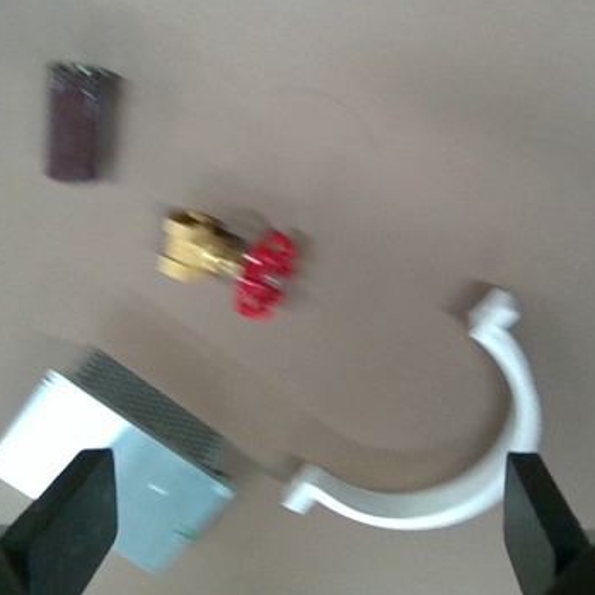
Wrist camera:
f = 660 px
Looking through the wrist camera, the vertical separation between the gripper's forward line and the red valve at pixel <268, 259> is 3.3 centimetres up.
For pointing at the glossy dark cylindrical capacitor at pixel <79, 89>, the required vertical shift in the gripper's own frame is up.
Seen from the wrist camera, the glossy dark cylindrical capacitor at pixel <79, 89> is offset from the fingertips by 13.4 centimetres left.
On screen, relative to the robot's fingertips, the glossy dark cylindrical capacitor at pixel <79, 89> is higher.
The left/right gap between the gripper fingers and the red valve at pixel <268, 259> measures 3.4 centimetres left.
